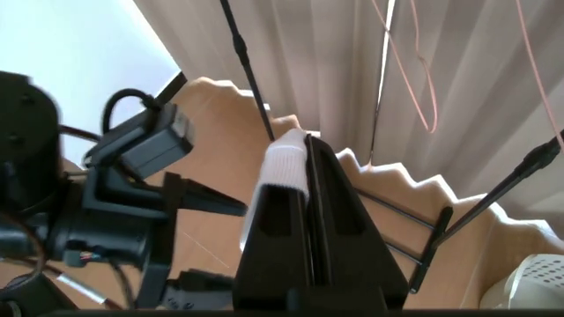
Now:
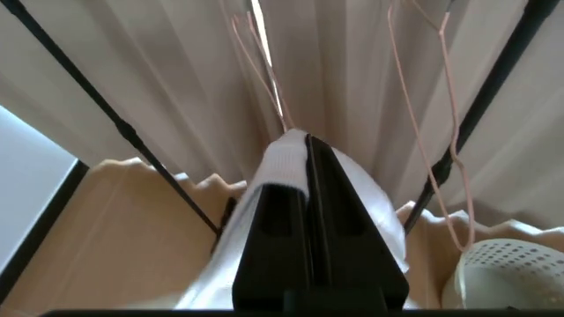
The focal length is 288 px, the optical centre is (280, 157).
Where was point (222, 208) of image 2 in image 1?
hidden
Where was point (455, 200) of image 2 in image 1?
[540, 205]
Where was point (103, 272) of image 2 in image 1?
[181, 170]
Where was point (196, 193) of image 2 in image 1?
[274, 125]
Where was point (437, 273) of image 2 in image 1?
[487, 273]
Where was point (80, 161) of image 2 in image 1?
[182, 73]
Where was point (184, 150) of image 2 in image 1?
[275, 82]
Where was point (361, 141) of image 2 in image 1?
[457, 115]
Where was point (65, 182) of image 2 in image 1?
[166, 88]
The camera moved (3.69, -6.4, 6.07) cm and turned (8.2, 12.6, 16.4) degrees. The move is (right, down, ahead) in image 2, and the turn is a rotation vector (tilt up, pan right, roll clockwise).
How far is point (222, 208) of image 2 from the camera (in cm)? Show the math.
Same point in image 1: hidden, so can't triangulate
Depth by eye ≈ 151.2 cm
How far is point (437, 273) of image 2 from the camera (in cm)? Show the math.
Same point in image 1: (487, 273)
Lens distortion: small
Corrected for the turn = (487, 273) rotated by (-8.2, -12.6, -16.4) degrees = (438, 253)
Shift in y = 253 - 273 = -20 px
Pixels from centre = 253 - 157 = 96 px
Depth = (focal length × move down - pixels from centre × move ahead) / shift = (288 × (-6.4) - 96 × 6.07) / (-20) = (-1843.2 - 582.72) / (-20) = -2425.92 / (-20) = 121.3 cm
